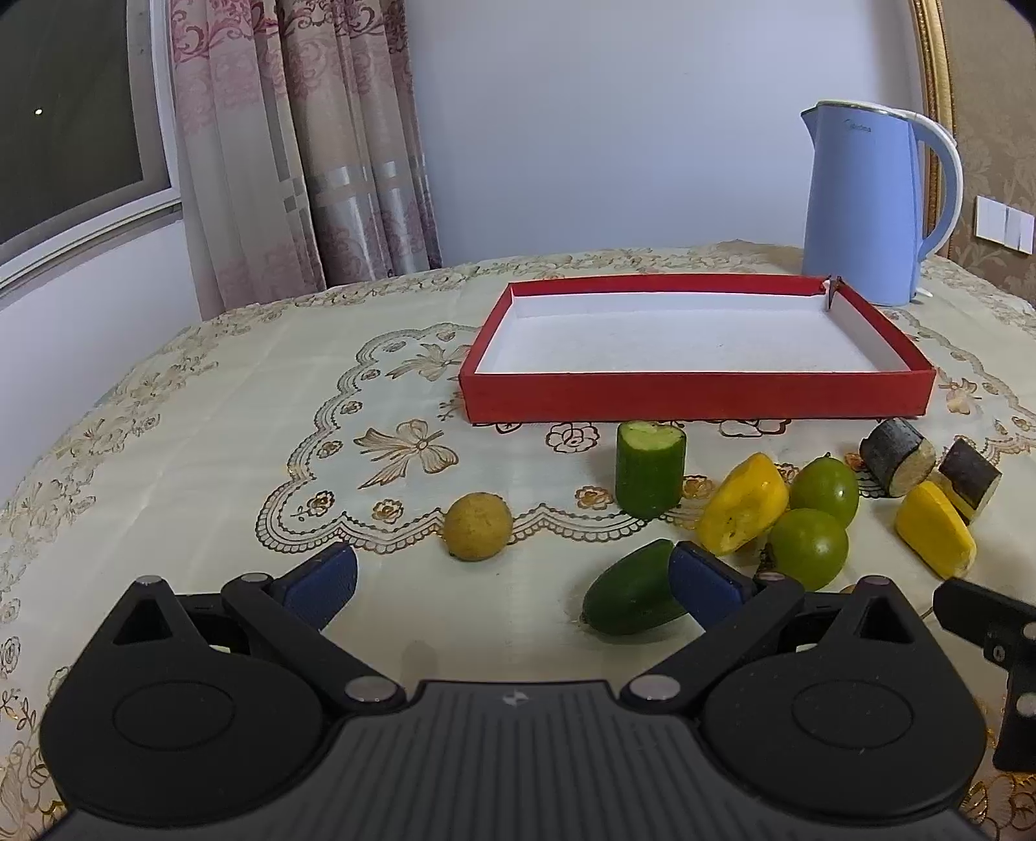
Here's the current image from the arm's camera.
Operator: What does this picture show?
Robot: It shows a gripper in front of a cloth-covered table holding assorted produce, an empty red-edged tray and a blue kettle, with a curtain and window behind.
Operator: Before the grasp: does the object @ 478,524 fit within a 20 millimetres grip aperture? Write 1 for yes and 0 for no.
Robot: 0
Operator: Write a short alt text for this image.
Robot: A black robot gripper reaches over a patterned tablecloth with cut vegetables, round green fruits and a shallow red tray.
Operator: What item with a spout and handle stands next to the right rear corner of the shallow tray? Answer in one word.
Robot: Kettle
Operator: Can you see whether the object @ 478,524 or the red box @ 693,394 is farther from the camera?
Robot: The red box
